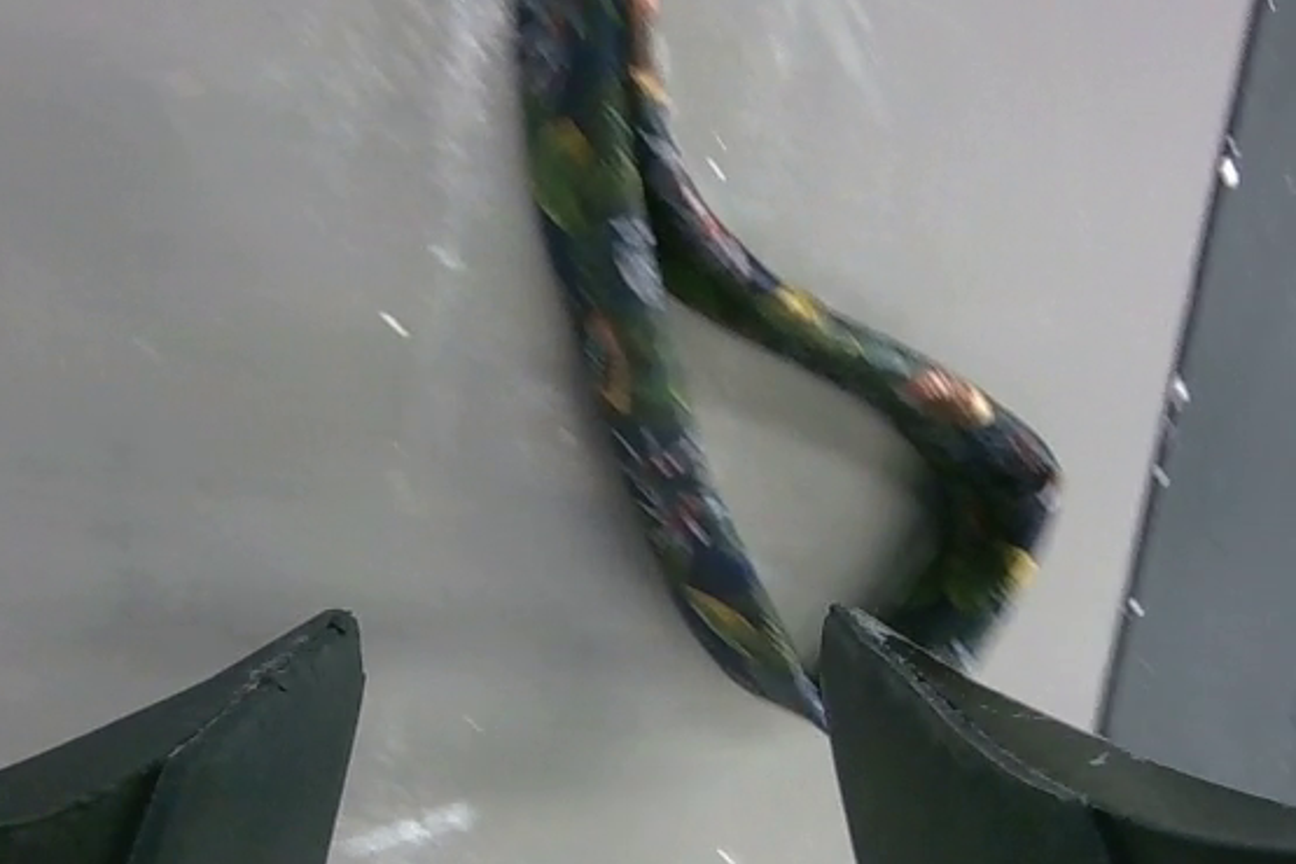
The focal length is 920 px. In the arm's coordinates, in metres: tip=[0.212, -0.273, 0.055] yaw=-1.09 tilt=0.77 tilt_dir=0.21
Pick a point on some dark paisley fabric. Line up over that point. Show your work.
Dark paisley fabric: pixel (633, 234)
Where the gripper would land: (540, 582)
Gap right in the picture ≈ 0.015 m
Gap up in the picture ≈ 0.068 m
Picture right, in the arm's axes = (cos(yaw), sin(yaw)) = (cos(-1.09), sin(-1.09)) = (0.462, -0.887)
Picture up, in the arm's axes = (-sin(yaw), cos(yaw)) = (0.887, 0.462)
Move = gap right × picture right + gap up × picture up = 0.015 × (0.462, -0.887) + 0.068 × (0.887, 0.462) = (0.067, 0.018) m
Target = tip + move = (0.212, -0.273) + (0.067, 0.018) = (0.279, -0.255) m
Length of the move = √(0.067² + 0.018²) = 0.069 m
Lined up already (within 0.02 m)? 0.069 ≥ 0.02, so no
